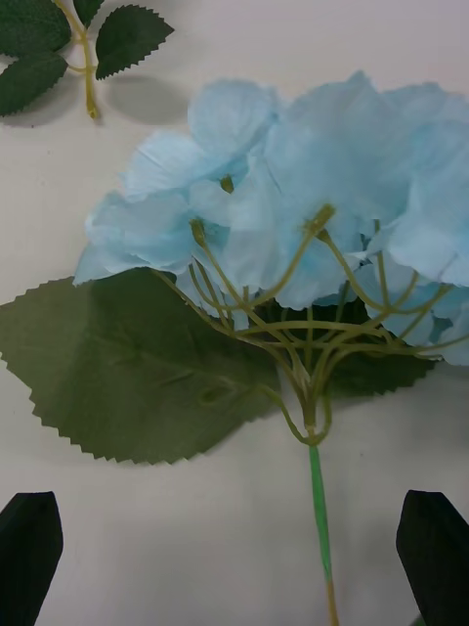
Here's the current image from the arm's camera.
The point at column 216, row 182 lies at roughly 10 cm from the camera.
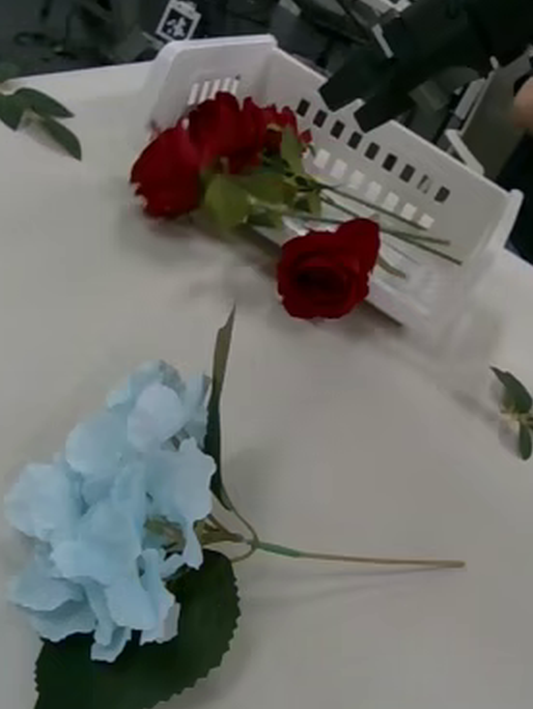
The point at column 190, row 122 lies at roughly 81 cm from the camera.
